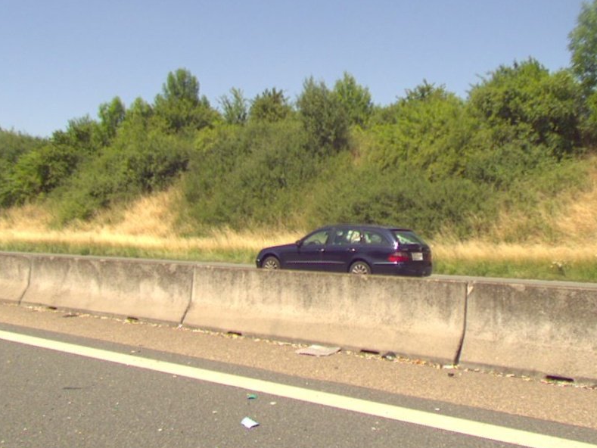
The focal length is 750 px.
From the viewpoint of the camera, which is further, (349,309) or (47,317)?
(47,317)

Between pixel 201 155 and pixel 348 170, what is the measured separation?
36.2ft

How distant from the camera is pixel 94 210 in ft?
160

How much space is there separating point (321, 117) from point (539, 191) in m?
14.3

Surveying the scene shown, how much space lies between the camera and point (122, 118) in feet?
227

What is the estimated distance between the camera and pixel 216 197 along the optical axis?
135ft

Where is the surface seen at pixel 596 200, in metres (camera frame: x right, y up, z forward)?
(11.52, 0.88, 29.35)

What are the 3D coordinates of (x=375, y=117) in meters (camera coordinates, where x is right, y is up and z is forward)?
(4.95, 6.65, 48.29)

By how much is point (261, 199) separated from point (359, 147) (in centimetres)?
656

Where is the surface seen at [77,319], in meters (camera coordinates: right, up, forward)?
(-3.13, -1.31, 10.64)

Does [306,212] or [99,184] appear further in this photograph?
[99,184]

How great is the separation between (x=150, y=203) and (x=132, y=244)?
927 centimetres

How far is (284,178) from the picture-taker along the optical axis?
39600 millimetres

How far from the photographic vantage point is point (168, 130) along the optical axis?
2357 inches

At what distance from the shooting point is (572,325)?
6.70 metres

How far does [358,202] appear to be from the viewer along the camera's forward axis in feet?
109

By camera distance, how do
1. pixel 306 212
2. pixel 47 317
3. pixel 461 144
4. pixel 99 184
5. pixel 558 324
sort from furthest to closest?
pixel 99 184
pixel 306 212
pixel 461 144
pixel 47 317
pixel 558 324

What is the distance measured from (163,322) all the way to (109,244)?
1215 inches

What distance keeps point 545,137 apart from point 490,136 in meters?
2.35

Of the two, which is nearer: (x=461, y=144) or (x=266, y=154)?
(x=461, y=144)

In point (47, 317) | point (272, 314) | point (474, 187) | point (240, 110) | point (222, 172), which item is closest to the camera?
point (272, 314)

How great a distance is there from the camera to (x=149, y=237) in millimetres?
43173

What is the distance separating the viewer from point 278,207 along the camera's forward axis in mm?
37718
